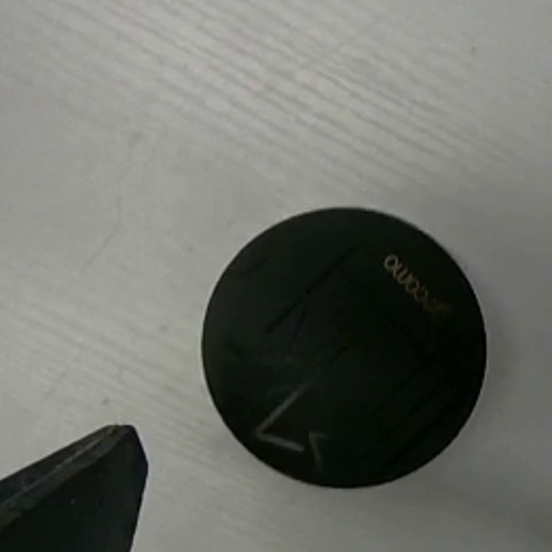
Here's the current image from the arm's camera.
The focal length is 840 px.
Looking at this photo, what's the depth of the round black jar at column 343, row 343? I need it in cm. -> About 17.8 cm.
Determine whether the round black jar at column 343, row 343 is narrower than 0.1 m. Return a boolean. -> true
